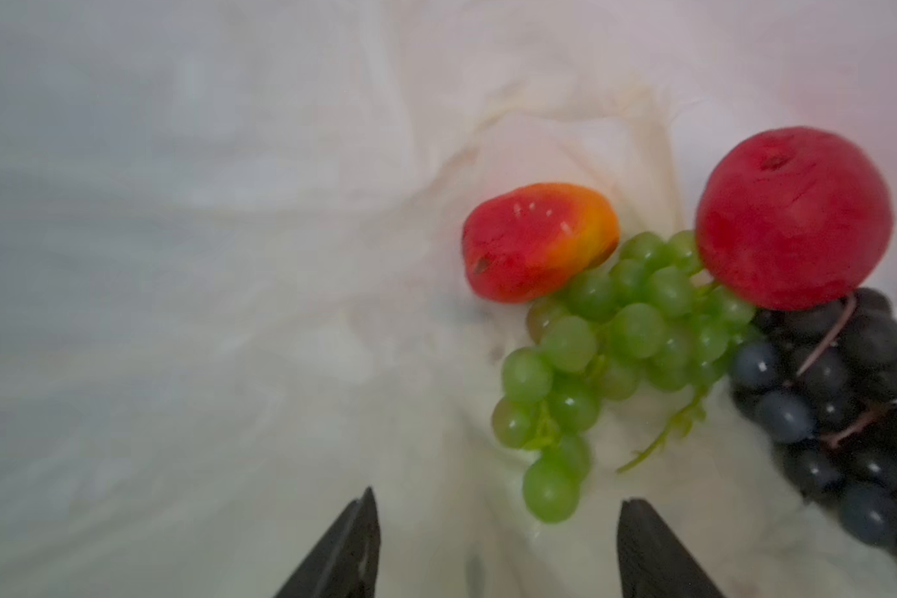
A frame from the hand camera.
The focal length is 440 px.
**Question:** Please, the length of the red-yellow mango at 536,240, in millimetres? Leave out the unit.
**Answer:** 65

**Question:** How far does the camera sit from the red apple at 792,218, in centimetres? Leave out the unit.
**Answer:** 14.1

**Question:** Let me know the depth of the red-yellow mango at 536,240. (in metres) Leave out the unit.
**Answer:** 0.166

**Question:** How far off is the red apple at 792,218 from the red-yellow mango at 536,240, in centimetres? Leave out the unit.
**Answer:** 8.4

